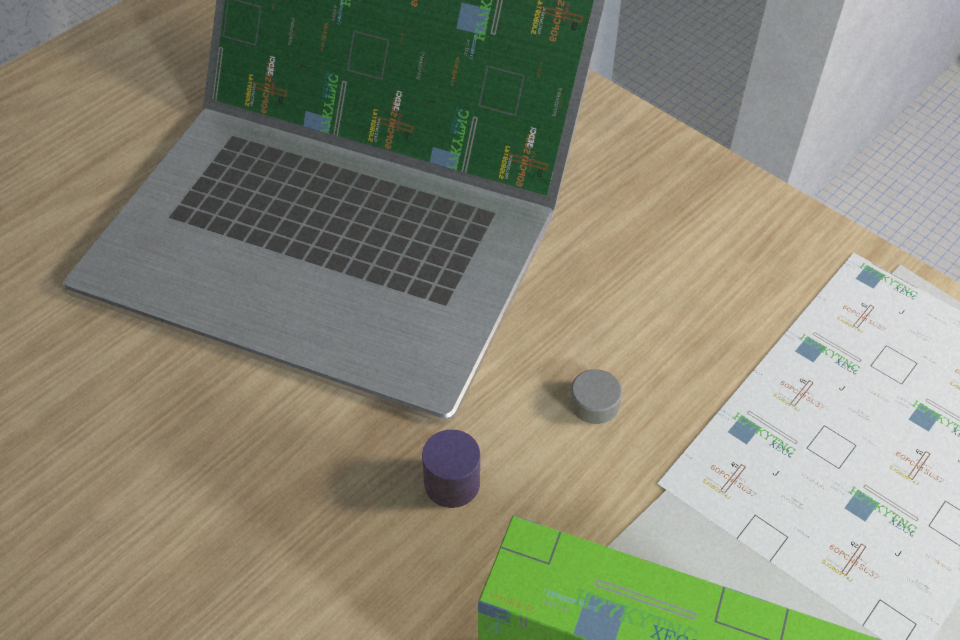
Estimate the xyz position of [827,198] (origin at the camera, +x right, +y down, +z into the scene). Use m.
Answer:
(0.594, -0.208, 1.882)

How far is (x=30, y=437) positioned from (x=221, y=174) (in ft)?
0.95

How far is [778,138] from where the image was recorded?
1673mm

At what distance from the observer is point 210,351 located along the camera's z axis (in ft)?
2.92

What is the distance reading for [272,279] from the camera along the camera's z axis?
3.020 ft

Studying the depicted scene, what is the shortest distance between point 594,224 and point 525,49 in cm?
16.3

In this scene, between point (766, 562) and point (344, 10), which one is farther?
point (344, 10)

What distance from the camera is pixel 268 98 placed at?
3.365 ft

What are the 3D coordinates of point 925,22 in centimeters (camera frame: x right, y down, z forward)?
(72.6, -48.5, 179.5)

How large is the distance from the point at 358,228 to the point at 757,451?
0.38m

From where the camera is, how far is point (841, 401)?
86.0 centimetres

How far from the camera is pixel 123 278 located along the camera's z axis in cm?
92.1

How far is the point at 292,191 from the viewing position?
0.98 meters

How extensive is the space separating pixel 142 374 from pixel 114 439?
0.200ft

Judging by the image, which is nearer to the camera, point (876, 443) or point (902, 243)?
point (876, 443)

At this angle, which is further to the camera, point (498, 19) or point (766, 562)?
point (498, 19)

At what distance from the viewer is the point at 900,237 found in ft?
6.00
